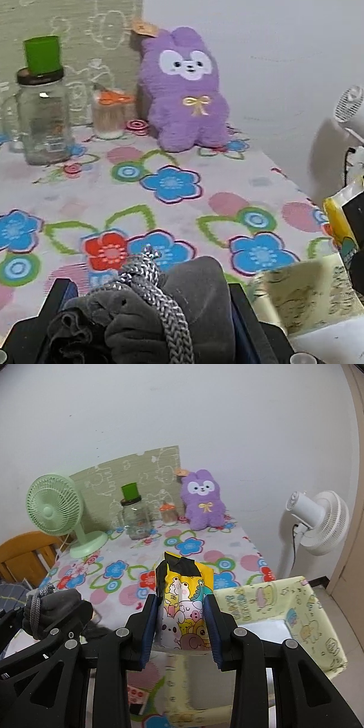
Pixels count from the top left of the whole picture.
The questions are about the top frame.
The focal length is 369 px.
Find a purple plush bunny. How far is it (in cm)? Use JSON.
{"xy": [186, 91], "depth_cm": 56.6}
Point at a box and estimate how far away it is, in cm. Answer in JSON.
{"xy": [309, 297], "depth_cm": 25.1}
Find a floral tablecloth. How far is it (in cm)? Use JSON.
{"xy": [22, 231], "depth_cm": 42.0}
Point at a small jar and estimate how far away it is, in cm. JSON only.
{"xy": [109, 114], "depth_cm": 59.9}
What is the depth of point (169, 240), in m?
0.410
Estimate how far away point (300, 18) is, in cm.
66.5
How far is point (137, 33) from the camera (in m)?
0.590
